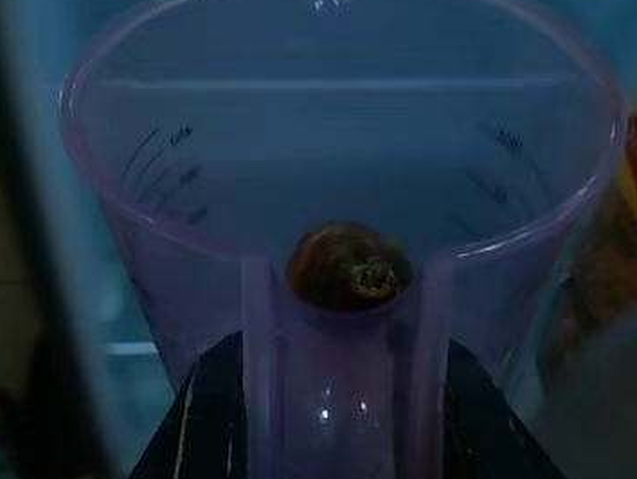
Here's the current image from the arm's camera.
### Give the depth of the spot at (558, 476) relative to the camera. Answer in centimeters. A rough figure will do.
8 cm.

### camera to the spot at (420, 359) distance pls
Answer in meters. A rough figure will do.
The camera is 0.09 m from the spot at (420, 359).

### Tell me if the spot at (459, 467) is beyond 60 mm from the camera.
yes

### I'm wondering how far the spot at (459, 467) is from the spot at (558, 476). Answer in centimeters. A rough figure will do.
I get 1 cm.

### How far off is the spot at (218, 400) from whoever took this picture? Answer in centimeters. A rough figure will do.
Estimated at 8 cm.

